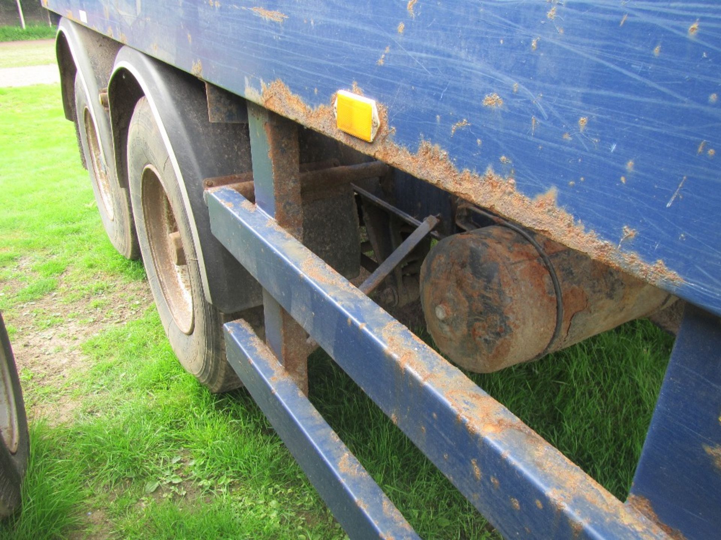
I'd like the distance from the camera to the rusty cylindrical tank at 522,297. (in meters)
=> Approx. 2.12 metres.
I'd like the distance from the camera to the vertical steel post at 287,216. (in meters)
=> Approx. 2.20 metres.
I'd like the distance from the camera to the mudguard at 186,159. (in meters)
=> Approx. 2.39 metres.
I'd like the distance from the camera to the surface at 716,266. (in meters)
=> Approx. 1.26 metres.
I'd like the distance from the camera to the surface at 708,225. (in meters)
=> Approx. 1.26 metres.
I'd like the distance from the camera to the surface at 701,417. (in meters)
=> Approx. 1.35 metres.
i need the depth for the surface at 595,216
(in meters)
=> Approx. 1.35 metres.
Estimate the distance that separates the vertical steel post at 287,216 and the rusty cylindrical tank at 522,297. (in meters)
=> Approx. 0.62 metres.
